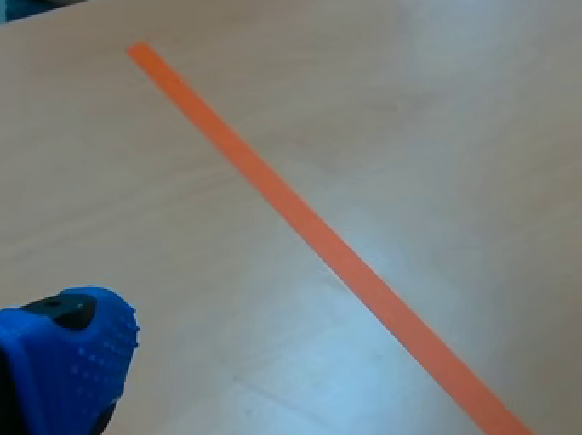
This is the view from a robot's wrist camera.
Could you estimate how far pixel (65, 41) is from the camera? Measure in m.
=> 0.588
Pixel (225, 255): less than 0.21 m from camera?
=> no
Need depth of pixel (46, 116) from the camera. Measure in m.
=> 0.515
In this picture, how far from the camera is pixel (370, 118)? Measure in m.
=> 0.509
I want the one farther from the camera, pixel (548, 65) or pixel (303, 323).
=> pixel (548, 65)
Quick one: depth of pixel (286, 46)? Measure in m.
=> 0.579
